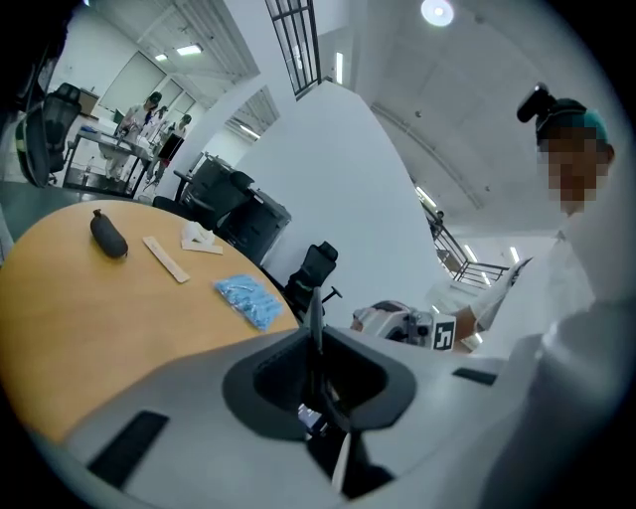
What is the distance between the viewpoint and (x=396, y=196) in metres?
2.080

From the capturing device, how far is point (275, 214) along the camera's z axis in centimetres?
152.8

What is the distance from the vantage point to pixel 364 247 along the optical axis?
7.221 feet

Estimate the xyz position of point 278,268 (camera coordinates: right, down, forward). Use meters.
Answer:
(-0.588, 0.240, 2.315)

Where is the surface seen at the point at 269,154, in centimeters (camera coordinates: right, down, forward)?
(-77.3, -166.4, 218.3)

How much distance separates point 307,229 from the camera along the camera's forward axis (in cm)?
223.3

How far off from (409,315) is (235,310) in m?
0.512

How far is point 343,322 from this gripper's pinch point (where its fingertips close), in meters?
2.494

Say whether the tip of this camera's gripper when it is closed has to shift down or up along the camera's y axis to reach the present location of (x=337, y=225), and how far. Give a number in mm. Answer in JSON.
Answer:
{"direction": "up", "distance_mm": 482}

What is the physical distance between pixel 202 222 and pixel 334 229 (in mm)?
1681

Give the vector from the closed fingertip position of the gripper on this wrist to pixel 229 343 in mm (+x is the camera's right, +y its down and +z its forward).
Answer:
(-252, 199, 239)

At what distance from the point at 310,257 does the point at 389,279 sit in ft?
4.252

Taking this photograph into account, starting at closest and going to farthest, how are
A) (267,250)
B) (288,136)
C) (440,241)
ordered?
(267,250) → (288,136) → (440,241)

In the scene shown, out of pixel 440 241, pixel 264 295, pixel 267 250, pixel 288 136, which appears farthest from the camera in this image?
pixel 440 241

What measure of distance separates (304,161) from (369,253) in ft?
5.760

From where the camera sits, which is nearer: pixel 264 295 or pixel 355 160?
pixel 264 295

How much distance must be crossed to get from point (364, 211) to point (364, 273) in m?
0.957

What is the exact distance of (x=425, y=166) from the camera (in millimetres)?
4300

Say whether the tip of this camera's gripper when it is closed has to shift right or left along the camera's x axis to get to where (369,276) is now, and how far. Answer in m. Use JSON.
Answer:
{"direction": "right", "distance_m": 0.818}

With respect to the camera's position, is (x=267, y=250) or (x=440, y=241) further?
(x=440, y=241)

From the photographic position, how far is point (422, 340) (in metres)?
0.198

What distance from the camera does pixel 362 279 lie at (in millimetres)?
2246

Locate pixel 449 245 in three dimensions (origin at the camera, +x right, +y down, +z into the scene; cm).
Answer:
(400.8, -26.1, 361.3)

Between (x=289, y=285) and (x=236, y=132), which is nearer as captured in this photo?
(x=289, y=285)

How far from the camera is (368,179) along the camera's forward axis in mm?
2091

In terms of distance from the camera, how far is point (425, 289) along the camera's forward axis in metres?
2.197

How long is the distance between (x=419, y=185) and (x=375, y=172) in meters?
4.723
